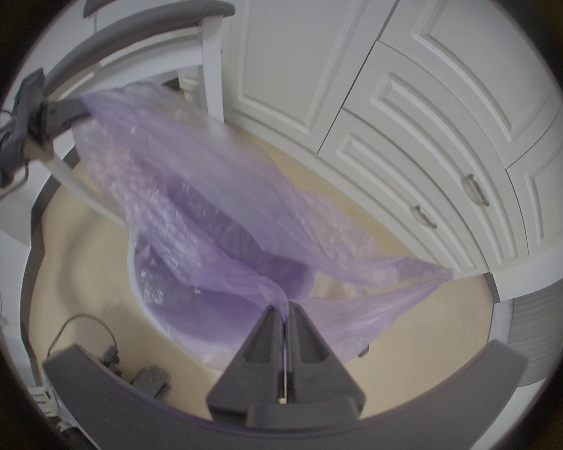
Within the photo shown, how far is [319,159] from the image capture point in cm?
48.4

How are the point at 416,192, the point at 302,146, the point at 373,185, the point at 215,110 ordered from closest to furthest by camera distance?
the point at 215,110 → the point at 416,192 → the point at 373,185 → the point at 302,146

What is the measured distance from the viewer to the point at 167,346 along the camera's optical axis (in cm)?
26.1

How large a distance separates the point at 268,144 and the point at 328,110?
0.941 feet

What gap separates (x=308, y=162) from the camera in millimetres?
526

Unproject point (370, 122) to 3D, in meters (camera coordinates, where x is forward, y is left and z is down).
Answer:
(0.292, -0.216, -0.250)

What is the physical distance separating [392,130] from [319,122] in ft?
0.641

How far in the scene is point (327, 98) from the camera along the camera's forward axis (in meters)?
0.307

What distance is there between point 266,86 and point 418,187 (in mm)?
529

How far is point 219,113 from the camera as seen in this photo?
8.35 inches

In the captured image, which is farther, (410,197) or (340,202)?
(340,202)

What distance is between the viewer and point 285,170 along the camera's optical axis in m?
0.524

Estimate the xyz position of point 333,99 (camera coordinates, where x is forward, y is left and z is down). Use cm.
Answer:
(30.0, -13.2, -31.3)

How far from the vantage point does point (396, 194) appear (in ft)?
1.281

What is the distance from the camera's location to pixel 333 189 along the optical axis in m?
0.534

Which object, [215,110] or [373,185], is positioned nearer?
[215,110]

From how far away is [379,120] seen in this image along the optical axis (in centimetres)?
27.4

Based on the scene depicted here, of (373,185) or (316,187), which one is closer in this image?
(373,185)

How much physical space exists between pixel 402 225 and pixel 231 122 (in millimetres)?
798

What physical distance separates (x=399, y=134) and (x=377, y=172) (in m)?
0.131

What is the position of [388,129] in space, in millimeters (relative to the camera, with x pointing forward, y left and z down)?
(276, -253, -228)

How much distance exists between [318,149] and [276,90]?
226 millimetres

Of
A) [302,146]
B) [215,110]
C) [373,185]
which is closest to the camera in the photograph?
[215,110]
